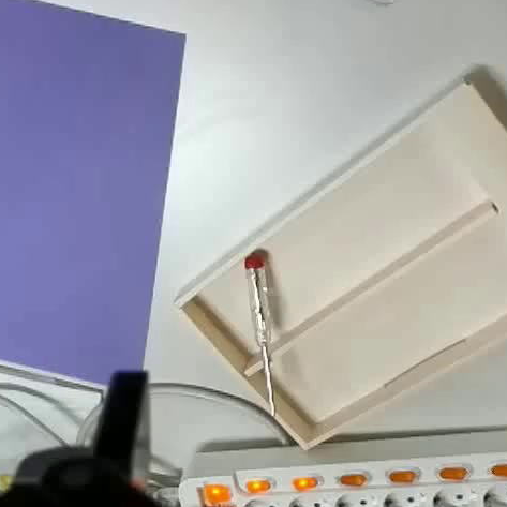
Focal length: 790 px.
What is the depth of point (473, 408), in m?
0.682
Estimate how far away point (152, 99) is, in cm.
60.2
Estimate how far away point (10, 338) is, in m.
0.734
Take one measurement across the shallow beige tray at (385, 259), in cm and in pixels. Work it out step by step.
Actual span ≈ 18.9 cm
Endpoints: (327, 180), (461, 363)
Apparent span = √((461 - 327)² + (363 - 180)²) = 227 px
